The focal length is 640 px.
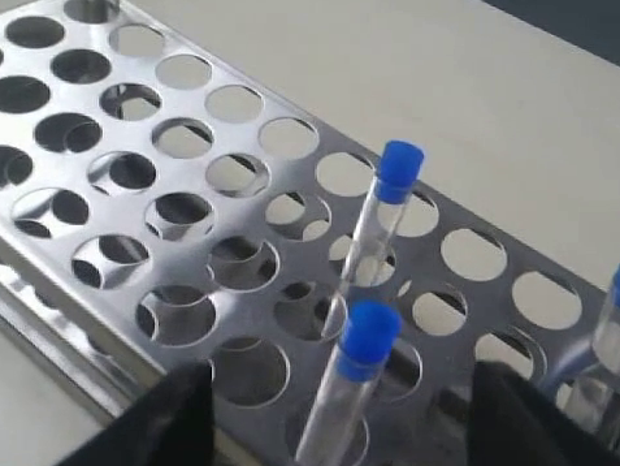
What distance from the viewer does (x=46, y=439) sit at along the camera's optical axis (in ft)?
0.782

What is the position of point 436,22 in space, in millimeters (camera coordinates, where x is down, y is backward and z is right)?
(-154, -467, 92)

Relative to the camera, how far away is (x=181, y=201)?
210 mm

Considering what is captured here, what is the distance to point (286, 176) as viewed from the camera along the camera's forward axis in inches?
8.56

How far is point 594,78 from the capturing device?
0.443m

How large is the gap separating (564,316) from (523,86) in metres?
0.189

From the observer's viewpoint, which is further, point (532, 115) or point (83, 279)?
point (532, 115)

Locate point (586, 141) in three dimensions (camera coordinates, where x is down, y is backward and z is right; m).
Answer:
(-0.057, -0.393, 0.173)

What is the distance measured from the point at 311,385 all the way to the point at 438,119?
0.261 m

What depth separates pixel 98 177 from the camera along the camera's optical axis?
8.33 inches

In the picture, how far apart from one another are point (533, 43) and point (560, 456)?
1.437 ft

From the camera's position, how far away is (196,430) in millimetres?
105

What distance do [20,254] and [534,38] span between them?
406 millimetres

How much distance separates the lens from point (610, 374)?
0.177 m

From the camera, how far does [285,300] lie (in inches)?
7.23

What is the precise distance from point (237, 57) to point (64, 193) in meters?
0.227

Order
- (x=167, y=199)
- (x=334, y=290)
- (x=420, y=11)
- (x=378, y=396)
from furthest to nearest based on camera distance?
1. (x=420, y=11)
2. (x=167, y=199)
3. (x=334, y=290)
4. (x=378, y=396)

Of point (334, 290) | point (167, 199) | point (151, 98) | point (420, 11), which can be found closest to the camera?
point (334, 290)

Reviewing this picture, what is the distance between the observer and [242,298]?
0.183 metres

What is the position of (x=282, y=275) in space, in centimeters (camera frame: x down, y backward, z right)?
(1.3, -19.0, -0.8)

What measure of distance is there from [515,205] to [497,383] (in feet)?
0.850

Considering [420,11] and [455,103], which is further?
[420,11]

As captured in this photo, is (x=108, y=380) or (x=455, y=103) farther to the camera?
(x=455, y=103)
